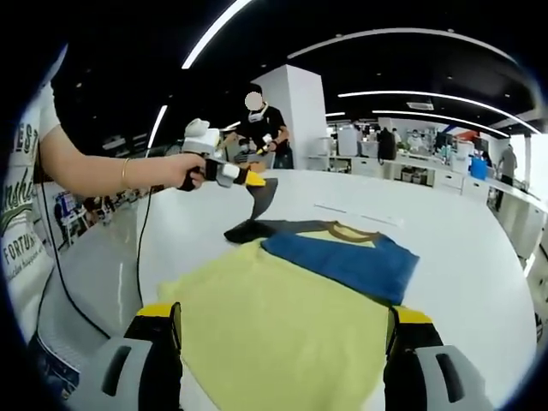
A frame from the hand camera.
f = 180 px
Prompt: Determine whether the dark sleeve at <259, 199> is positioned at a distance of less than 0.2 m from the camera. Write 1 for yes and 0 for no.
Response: 0

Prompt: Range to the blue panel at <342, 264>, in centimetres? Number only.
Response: 30.3

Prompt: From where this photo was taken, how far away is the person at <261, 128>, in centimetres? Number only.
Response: 148.7

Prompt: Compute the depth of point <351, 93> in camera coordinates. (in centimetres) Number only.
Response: 363.6

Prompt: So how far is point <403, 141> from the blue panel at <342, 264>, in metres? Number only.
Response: 5.688

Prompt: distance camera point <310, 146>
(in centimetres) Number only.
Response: 269.9

